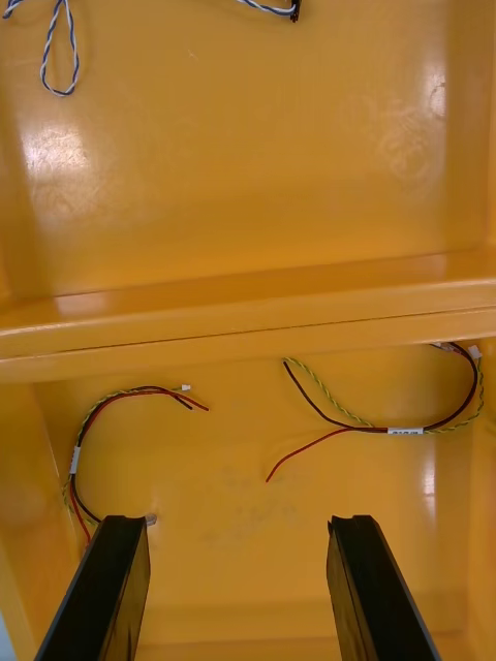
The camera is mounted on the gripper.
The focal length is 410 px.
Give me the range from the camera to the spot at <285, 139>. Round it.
The camera is 0.23 m from the spot at <285, 139>.
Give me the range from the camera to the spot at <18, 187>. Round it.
The camera is 0.25 m from the spot at <18, 187>.
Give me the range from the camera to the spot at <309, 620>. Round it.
The camera is 0.33 m from the spot at <309, 620>.
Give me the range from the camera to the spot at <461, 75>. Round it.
The camera is 0.22 m from the spot at <461, 75>.
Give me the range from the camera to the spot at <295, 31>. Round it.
The camera is 0.22 m from the spot at <295, 31>.
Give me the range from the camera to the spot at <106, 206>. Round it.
The camera is 0.25 m from the spot at <106, 206>.
